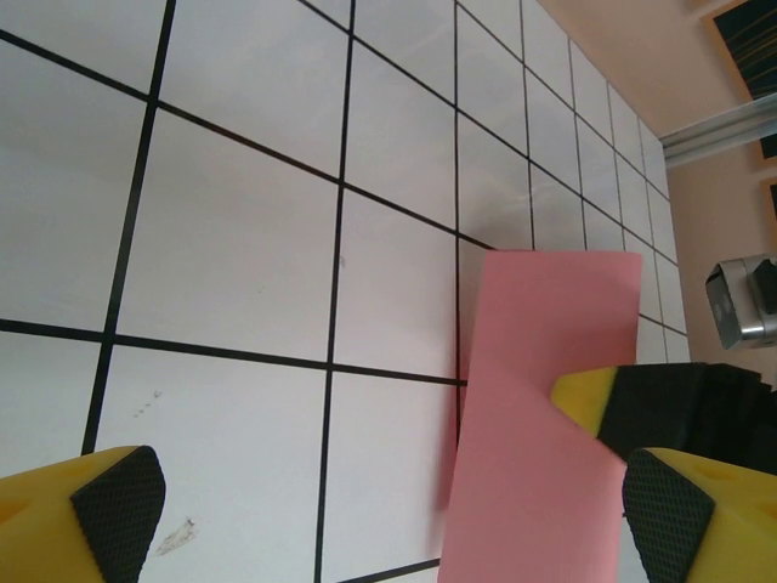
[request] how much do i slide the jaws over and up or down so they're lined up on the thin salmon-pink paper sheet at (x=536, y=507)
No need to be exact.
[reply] right by 7 centimetres, down by 13 centimetres
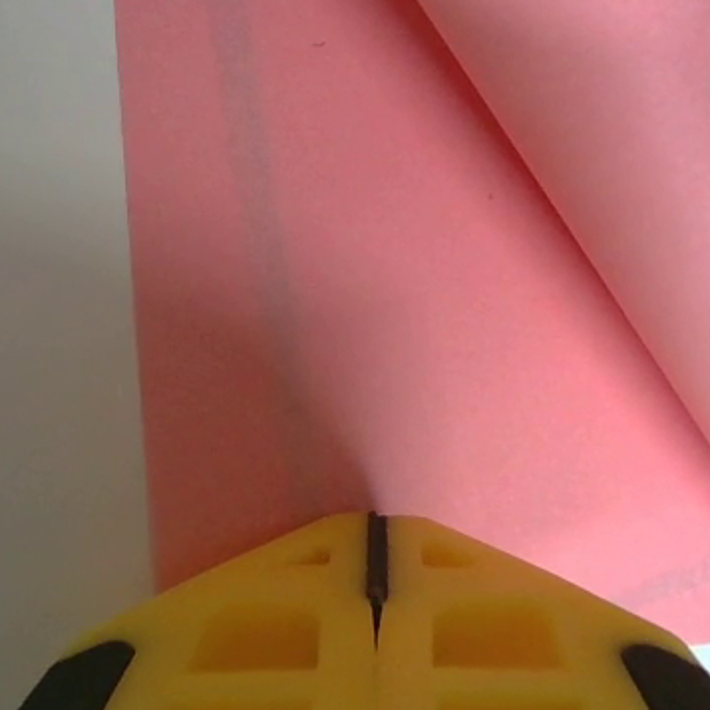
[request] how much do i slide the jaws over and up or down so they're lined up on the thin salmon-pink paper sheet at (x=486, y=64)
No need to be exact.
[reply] right by 1 centimetre, up by 6 centimetres
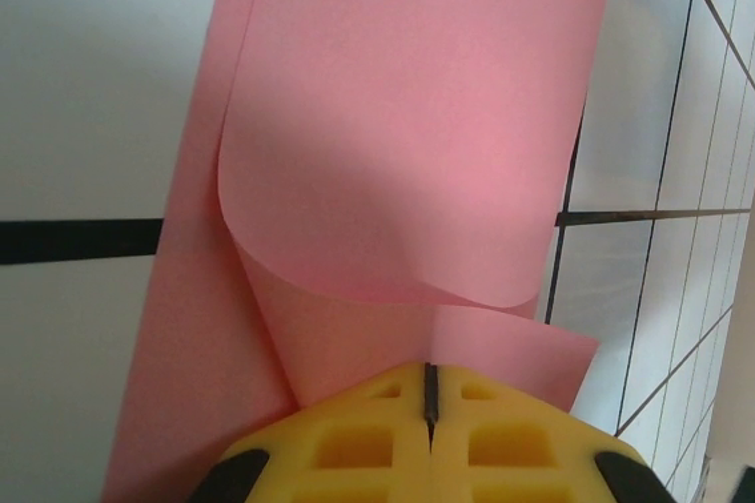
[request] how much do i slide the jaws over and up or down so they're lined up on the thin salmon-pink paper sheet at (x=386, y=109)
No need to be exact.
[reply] left by 1 centimetre, up by 5 centimetres
